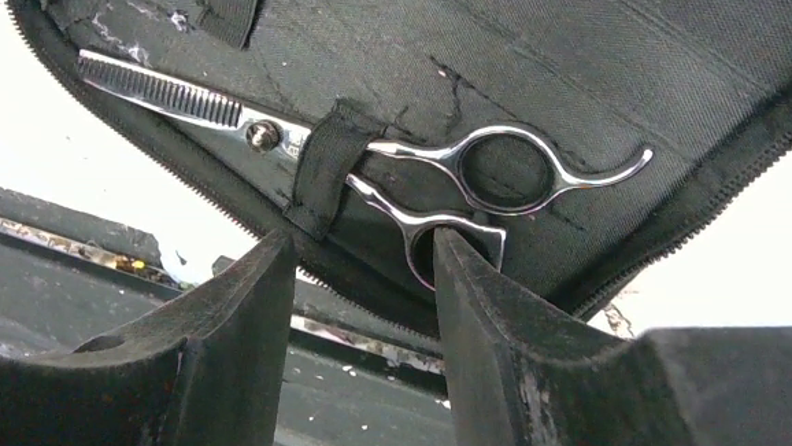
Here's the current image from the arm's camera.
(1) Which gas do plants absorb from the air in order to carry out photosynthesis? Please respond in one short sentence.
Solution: Plants absorb carbon dioxide for photosynthesis.
(2) How much approach distance remains between the fingertips and the elastic strap at (324, 168)? I need it in centimetres. Round it. Write numbers in words.
Solution: Two centimetres
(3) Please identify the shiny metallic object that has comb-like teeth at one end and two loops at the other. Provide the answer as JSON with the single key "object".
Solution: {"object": "thinning scissors"}
(4) Does the end effector need a leftward or rightward shift to align with the elastic strap at (324, 168)?
Solution: Left
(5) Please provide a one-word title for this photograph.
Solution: Shears
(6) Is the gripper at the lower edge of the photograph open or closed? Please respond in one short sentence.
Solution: The gripper is open.
